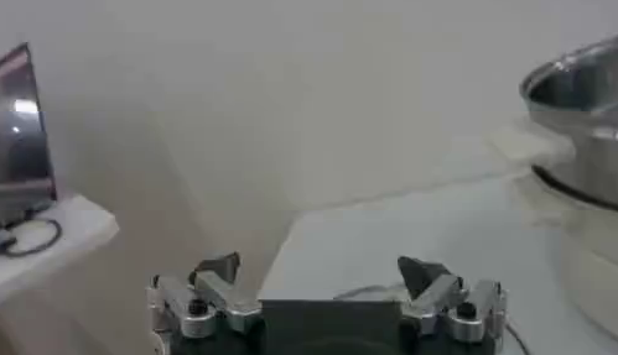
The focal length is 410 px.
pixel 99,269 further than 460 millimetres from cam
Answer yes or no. yes
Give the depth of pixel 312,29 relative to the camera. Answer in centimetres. 69.8 centimetres
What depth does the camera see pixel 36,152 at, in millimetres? 672 millimetres
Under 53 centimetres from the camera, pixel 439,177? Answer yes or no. no
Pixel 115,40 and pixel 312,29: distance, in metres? 0.402 metres
